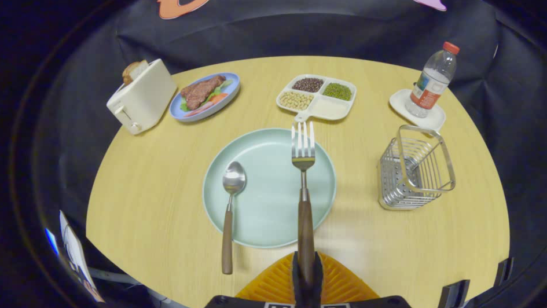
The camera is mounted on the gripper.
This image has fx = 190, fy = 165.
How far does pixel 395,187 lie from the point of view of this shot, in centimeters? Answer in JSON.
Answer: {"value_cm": 18.9}
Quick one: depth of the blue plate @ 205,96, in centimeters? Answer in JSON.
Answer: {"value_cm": 44.8}
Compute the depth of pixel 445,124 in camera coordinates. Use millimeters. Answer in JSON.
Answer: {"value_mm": 299}
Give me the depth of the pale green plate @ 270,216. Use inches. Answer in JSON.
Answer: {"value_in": 10.0}
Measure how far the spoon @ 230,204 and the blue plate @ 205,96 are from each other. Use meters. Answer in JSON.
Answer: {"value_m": 0.340}
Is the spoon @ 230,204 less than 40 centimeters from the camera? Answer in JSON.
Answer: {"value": true}
